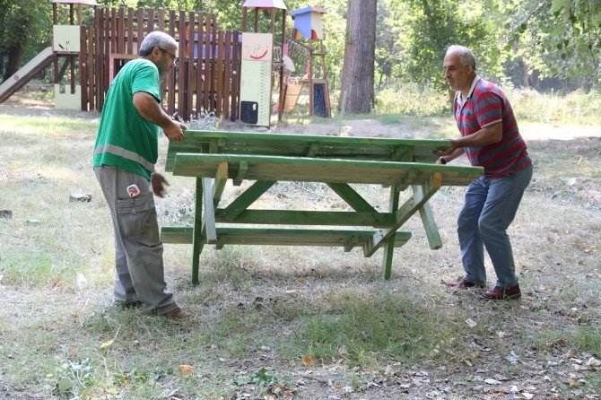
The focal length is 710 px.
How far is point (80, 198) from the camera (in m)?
7.82
